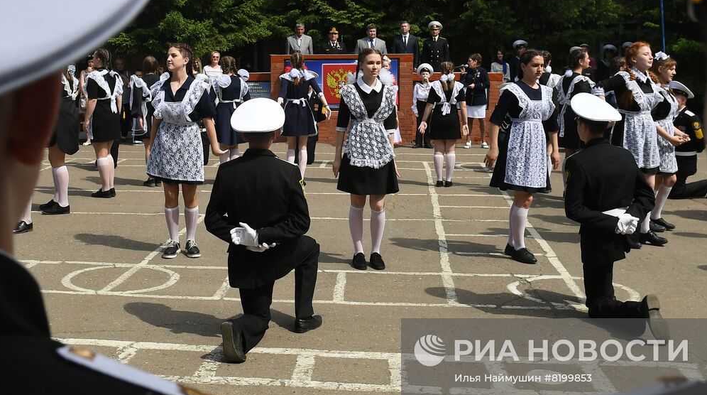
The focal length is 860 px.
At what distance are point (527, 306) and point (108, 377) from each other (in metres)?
6.47

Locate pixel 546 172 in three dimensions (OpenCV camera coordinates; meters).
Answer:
(2.10, -0.27, 9.22)

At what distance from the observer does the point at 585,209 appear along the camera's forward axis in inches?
254

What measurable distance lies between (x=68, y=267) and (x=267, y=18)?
2199 centimetres

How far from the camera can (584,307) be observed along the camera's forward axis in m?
7.23

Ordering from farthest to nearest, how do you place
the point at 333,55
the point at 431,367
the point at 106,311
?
the point at 333,55, the point at 106,311, the point at 431,367

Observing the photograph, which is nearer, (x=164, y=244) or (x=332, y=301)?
(x=332, y=301)

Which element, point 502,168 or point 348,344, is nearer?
point 348,344

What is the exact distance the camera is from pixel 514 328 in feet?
21.7

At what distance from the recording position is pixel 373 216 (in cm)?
847

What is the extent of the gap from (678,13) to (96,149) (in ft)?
63.9

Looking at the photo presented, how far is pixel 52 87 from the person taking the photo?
0.98 meters

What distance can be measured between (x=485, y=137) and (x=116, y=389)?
1870 cm

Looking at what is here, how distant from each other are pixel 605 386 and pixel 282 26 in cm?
2545

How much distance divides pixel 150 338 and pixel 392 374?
192 cm

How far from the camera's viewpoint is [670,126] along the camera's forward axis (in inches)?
392

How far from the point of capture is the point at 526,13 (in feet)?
92.7

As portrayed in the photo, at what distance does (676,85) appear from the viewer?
33.6ft

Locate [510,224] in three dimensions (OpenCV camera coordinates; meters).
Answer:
(1.69, 0.29, 9.20)

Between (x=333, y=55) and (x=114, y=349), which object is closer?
(x=114, y=349)

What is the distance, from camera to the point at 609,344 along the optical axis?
6247mm

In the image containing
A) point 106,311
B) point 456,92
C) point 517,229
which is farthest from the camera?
point 456,92

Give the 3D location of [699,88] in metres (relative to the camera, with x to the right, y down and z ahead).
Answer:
(10.14, -3.20, 24.65)
